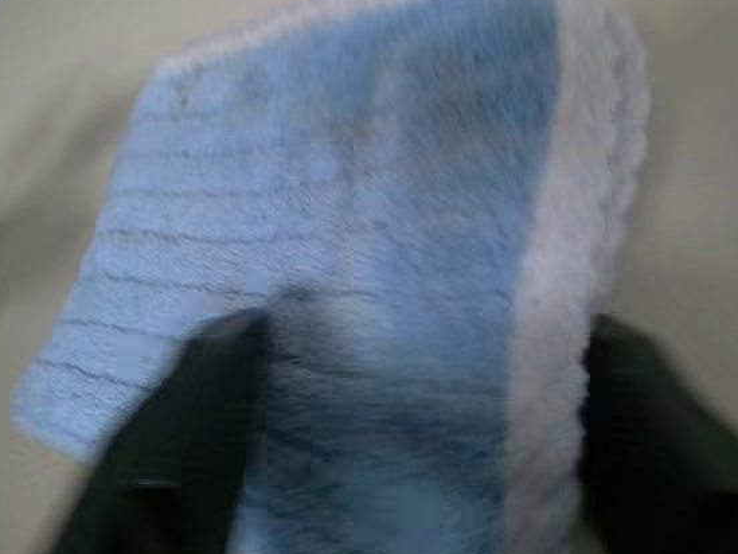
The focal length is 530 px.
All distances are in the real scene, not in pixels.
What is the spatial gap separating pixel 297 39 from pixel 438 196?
6.0cm

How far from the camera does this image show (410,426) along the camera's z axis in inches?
3.14

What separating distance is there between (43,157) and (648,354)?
0.30 m

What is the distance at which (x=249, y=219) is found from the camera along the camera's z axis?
0.12 meters

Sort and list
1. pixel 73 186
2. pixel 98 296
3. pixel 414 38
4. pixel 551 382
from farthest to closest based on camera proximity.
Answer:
pixel 73 186 > pixel 98 296 > pixel 414 38 > pixel 551 382

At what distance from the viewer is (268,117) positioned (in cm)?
12.0

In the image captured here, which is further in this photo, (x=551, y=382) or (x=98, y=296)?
(x=98, y=296)

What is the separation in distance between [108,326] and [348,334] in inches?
2.96

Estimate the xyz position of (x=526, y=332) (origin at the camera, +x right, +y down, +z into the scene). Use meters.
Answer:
(0.022, 0.008, 0.073)

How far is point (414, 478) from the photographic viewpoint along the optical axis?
78 mm

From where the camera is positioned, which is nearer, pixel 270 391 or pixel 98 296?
pixel 270 391

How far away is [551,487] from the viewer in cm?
6.9

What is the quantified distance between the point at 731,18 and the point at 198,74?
11.8 cm

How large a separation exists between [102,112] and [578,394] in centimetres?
25.0

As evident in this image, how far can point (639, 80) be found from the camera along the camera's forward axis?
85 millimetres

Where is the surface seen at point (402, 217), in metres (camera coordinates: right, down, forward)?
(0.006, -0.010, 0.090)

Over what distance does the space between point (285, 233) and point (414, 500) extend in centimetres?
5.7

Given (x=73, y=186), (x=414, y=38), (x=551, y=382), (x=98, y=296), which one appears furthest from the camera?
(x=73, y=186)

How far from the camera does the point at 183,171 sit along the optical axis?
0.13 m

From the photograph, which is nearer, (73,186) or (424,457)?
(424,457)

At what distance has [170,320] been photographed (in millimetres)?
121

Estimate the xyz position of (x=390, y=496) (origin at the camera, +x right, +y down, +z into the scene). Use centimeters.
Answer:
(0.3, 3.3, 8.0)

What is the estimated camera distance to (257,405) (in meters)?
0.09
